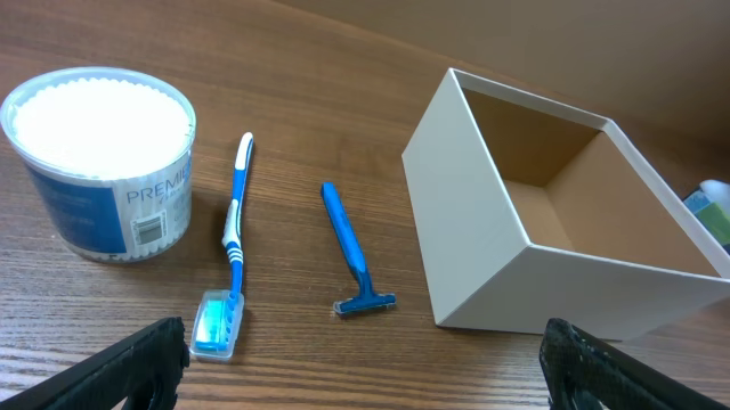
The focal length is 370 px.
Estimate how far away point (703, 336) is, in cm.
35.6
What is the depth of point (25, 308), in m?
0.190
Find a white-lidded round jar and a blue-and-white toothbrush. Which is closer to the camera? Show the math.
White-lidded round jar: pixel (97, 121), depth ≈ 18.5 cm
Blue-and-white toothbrush: pixel (219, 318), depth ≈ 20.9 cm
Depths: 18.5 < 20.9
Answer: white-lidded round jar
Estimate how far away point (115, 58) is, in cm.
33.8
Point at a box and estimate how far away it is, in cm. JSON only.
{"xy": [561, 237], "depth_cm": 38.6}
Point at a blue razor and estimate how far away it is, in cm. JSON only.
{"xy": [371, 300], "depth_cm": 25.1}
